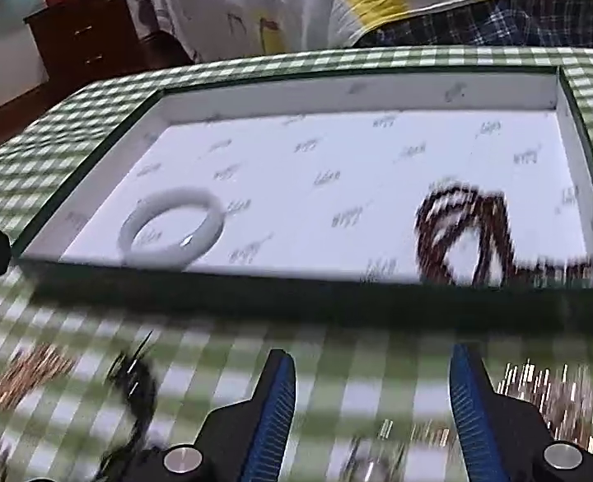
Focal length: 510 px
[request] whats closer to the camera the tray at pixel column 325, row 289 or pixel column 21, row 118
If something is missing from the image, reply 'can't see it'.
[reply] the tray at pixel column 325, row 289
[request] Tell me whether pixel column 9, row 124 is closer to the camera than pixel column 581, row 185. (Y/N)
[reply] N
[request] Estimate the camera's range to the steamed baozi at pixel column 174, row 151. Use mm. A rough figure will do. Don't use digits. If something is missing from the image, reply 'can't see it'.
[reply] can't see it
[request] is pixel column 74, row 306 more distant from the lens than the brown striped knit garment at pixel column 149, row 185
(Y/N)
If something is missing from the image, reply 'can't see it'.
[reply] can't see it
